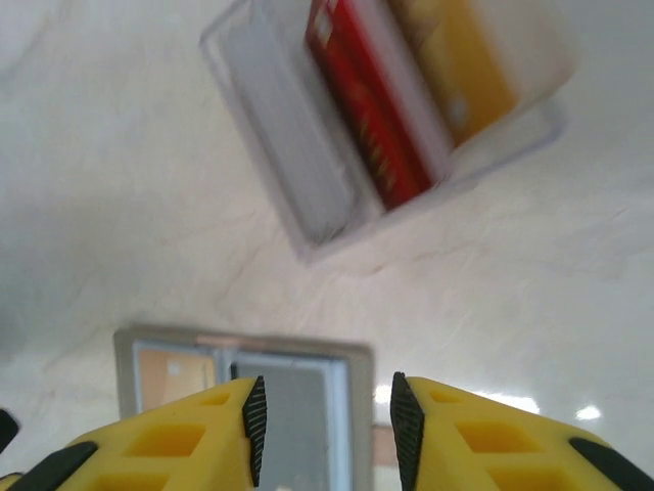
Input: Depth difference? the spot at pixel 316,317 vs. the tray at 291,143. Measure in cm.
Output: Roughly 6.6 cm
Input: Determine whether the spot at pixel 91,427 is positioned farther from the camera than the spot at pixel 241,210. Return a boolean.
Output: True
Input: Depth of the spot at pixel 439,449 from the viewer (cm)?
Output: Roughly 6.0 cm
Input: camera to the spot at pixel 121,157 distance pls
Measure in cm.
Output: Roughly 23.9 cm
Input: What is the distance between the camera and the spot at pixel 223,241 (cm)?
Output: Roughly 22.4 cm
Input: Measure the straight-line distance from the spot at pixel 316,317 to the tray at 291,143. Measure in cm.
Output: Roughly 10.0 cm
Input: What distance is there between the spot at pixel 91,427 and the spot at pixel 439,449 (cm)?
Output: Roughly 28.7 cm
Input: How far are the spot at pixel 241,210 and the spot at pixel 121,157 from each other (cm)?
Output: Roughly 8.6 cm
